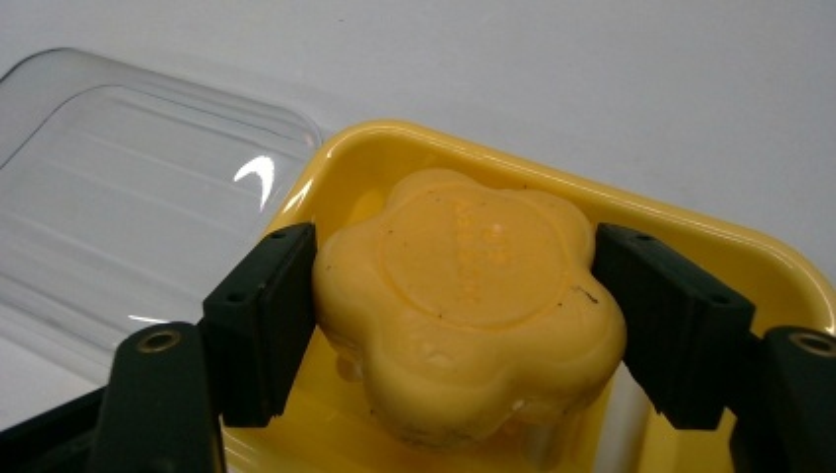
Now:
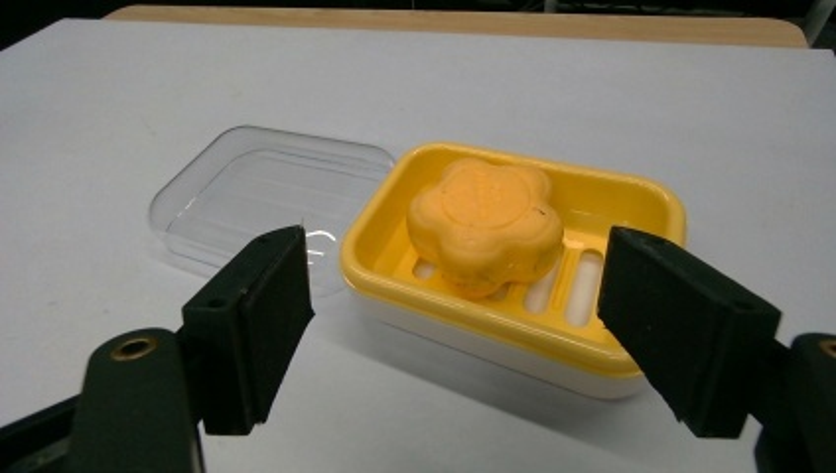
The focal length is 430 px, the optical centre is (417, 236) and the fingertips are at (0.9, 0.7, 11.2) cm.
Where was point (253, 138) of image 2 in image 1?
[92, 66]
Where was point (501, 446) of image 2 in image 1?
out of view
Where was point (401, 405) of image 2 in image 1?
out of view
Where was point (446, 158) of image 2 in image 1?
[405, 154]
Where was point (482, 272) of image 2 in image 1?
[458, 429]
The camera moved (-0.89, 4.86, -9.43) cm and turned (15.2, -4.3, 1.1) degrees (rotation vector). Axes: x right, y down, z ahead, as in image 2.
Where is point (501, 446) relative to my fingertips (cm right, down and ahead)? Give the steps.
In image 1: out of view, so can't triangulate
Depth ≈ 15.7 cm
Right of the camera = (x - centre x) · depth / focal length = (501 - 417) · 15.7 / 430 = 3.1 cm
Down from the camera = (y - centre y) · depth / focal length = (446 - 236) · 15.7 / 430 = 7.7 cm
Offset = (right, down, depth) - fingertips = (3.1, 7.7, 15.7) - (0.9, 0.7, 11.2) = (2.2, 7.0, 4.5) cm
Between the fingers? no
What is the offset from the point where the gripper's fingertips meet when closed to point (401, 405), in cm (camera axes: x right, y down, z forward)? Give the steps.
In image 1: out of view, so can't triangulate
Depth ≈ 17.2 cm
Right of the camera = (x - centre x) · depth / focal length = (401 - 417) · 17.2 / 430 = -0.6 cm
Down from the camera = (y - centre y) · depth / focal length = (405 - 236) · 17.2 / 430 = 6.8 cm
Offset = (right, down, depth) - fingertips = (-0.6, 6.8, 17.2) - (0.9, 0.7, 11.2) = (-1.5, 6.1, 6.0) cm
Between the fingers? no
